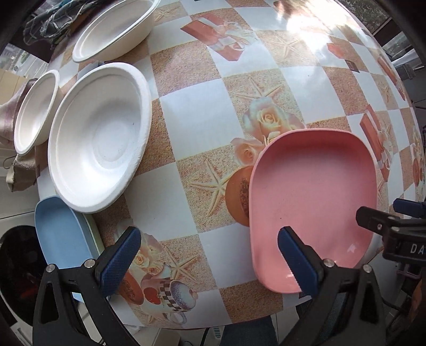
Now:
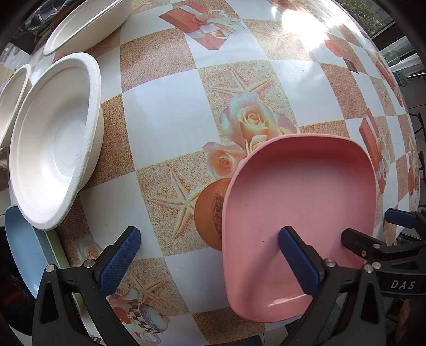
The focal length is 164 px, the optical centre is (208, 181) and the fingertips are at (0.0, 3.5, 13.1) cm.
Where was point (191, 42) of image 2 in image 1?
[213, 55]
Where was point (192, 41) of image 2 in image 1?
[214, 53]
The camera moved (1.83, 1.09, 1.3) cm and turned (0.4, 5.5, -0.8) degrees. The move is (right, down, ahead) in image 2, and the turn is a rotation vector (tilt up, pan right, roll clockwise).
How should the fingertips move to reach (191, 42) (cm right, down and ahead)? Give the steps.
Same point in image 1: (213, 55)
Lens distortion: too large to triangulate
Estimated depth: about 11.1 cm
Right of the camera: about -1.7 cm
Down from the camera: about -12.9 cm
Offset = (right, down, depth) - fingertips = (-1.7, -12.9, 11.1) - (0.0, 3.5, 13.1) = (-1.7, -16.4, -2.0) cm
Would the fingertips close on that exact spot? no
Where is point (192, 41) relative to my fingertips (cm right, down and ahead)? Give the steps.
Same point in image 1: (214, 53)
Lens distortion: too large to triangulate
Estimated depth: about 11.1 cm
Right of the camera: about -1.5 cm
Down from the camera: about -13.2 cm
Offset = (right, down, depth) - fingertips = (-1.5, -13.2, 11.1) - (0.0, 3.5, 13.1) = (-1.5, -16.7, -2.0) cm
Would the fingertips close on that exact spot? no
